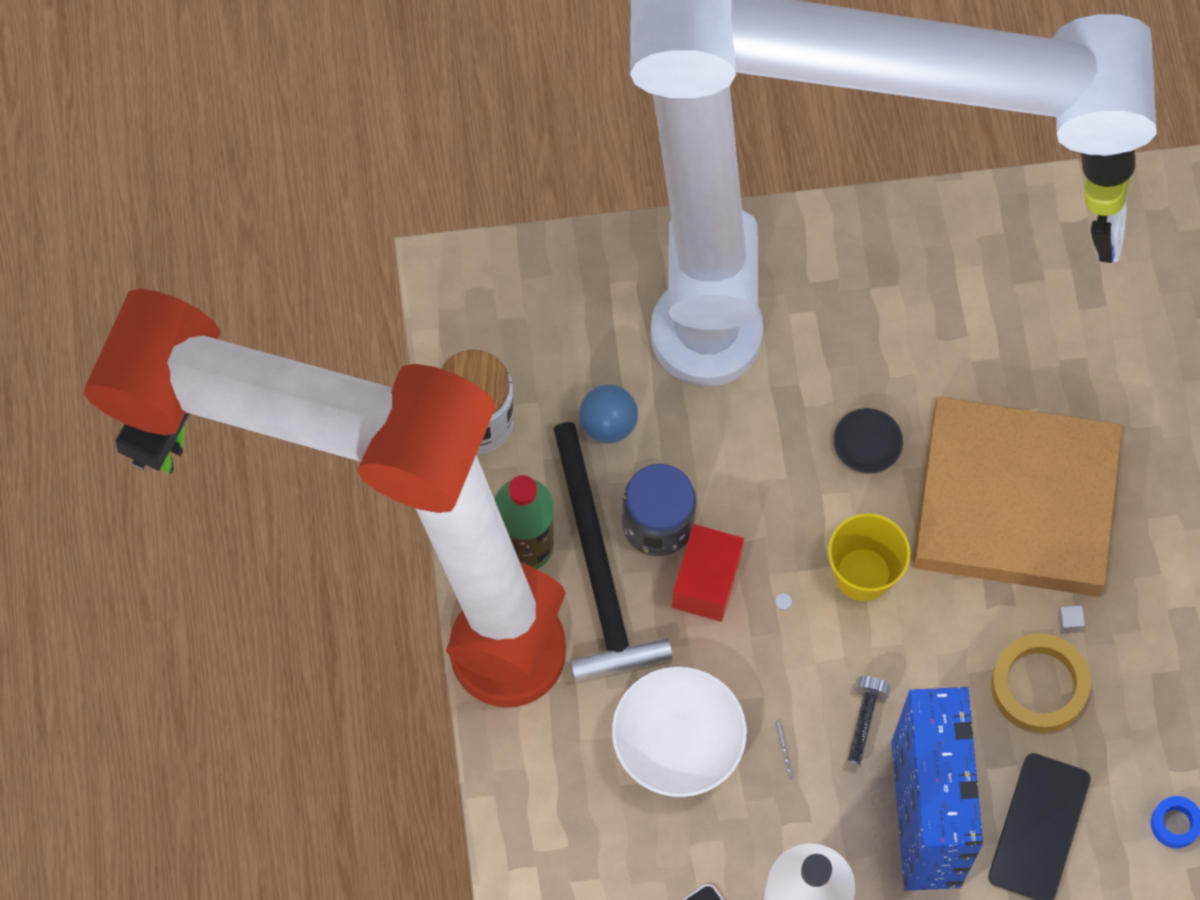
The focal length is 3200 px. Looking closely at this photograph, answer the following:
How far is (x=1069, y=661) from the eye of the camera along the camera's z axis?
3.513 m

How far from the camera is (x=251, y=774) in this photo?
4347 millimetres

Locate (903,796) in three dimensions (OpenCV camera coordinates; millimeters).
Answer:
(323, 369, 3411)

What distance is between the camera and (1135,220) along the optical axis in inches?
146.74

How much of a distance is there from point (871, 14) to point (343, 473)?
166.2 cm

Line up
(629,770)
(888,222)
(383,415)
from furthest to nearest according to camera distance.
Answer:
(888,222) > (629,770) > (383,415)

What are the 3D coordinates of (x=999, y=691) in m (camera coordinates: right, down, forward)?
(0.436, 0.264, 3.499)

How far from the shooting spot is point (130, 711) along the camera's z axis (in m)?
4.377

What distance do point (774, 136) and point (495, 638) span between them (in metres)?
1.524

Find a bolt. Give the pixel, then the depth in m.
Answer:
[866,712], 3.488 m

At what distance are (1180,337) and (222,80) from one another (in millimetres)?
1659

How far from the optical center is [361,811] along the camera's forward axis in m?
4.330

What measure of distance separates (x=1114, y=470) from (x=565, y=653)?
2.121ft

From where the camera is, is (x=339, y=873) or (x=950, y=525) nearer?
(x=950, y=525)

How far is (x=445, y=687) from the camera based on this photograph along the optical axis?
14.412 feet

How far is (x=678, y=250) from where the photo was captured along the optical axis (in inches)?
134.03

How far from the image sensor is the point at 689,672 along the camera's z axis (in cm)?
348.7

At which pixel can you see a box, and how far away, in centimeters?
(1018, 496), 356.4 centimeters

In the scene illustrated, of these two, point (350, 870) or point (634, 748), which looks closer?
point (634, 748)
